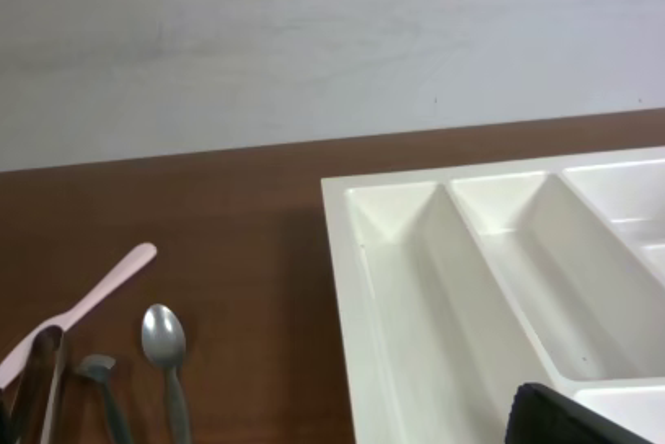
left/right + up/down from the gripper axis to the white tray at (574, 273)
Right 21.3cm, then down 11.3cm
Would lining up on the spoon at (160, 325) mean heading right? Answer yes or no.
No
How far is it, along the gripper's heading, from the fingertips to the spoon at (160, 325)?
20.0cm
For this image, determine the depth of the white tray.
35.9cm
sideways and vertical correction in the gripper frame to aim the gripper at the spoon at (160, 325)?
Left 6.4cm, then down 12.8cm
